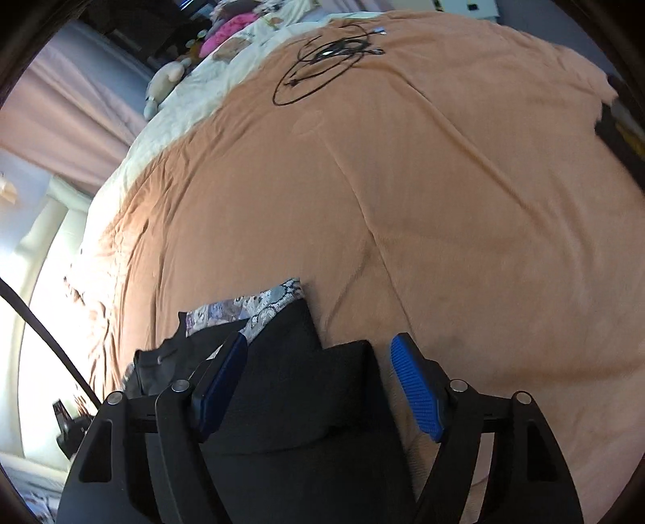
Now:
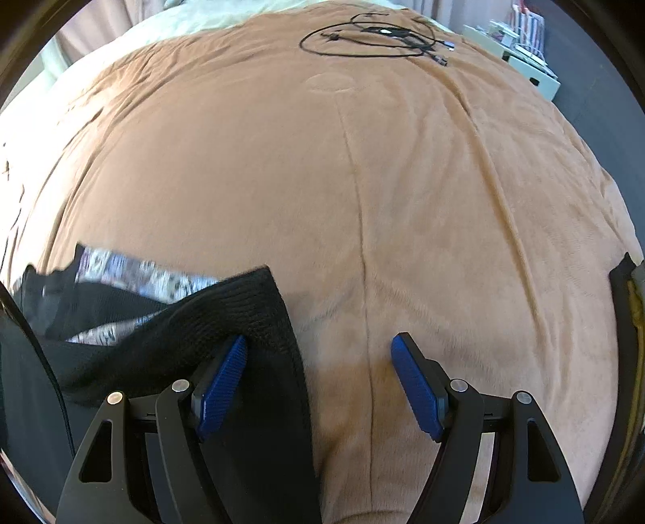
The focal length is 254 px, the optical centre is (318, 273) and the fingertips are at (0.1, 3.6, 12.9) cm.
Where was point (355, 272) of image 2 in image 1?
[366, 239]
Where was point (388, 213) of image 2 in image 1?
[375, 191]
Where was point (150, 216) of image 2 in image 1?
[232, 265]
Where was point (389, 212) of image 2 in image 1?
[376, 190]
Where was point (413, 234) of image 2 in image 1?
[397, 195]
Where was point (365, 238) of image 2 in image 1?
[365, 215]
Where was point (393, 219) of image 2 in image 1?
[380, 193]
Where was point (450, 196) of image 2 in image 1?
[416, 155]
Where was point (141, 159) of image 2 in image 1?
[207, 235]
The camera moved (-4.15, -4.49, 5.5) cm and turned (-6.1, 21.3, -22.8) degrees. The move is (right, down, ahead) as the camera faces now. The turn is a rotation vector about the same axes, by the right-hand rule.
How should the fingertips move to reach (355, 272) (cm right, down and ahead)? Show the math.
Match in image 1: (366, 239)
Lens distortion: small
With the camera's turn undone = (366, 239) rotated by (6.1, -21.3, 22.8) degrees = (288, 215)
Parallax in x = 288 - 355 = -67 px
Pixels from centre = 288 - 318 = -30 px
Depth = (focal length × move right - pixels from centre × move ahead) / parallax = (254 × (-4.15) - (-30) × 5.5) / (-67) = (-1054.1 - (-165)) / (-67) = -889.1 / (-67) = 13.3 cm
Right of the camera = (x - centre x) × depth / focal length = (355 - 318) × 13.3 / 254 = 1.9 cm
Down from the camera = (y - centre y) × depth / focal length = (272 - 273) × 13.3 / 254 = -0.1 cm
From the fingertips = (right, down, depth) - fingertips = (1.9, -0.1, 13.3) - (0.1, 3.6, 12.9) = (1.8, -3.7, 0.4) cm
Between the fingers? no
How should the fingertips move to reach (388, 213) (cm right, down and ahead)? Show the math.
Match in image 1: (375, 191)
Lens distortion: small
With the camera's turn undone = (375, 191) rotated by (6.1, -21.3, 22.8) degrees = (315, 174)
Parallax in x = 315 - 388 = -73 px
Pixels from centre = 315 - 318 = -3 px
Depth = (focal length × move right - pixels from centre × move ahead) / parallax = (254 × (-4.15) - (-3) × 5.5) / (-73) = (-1054.1 - (-16.5)) / (-73) = -1037.6 / (-73) = 14.2 cm
Right of the camera ≈ 4.0 cm
Down from the camera ≈ -3.5 cm
From the fingertips = (right, down, depth) - fingertips = (4.0, -3.5, 14.2) - (0.1, 3.6, 12.9) = (3.9, -7.1, 1.3) cm
Between the fingers? no
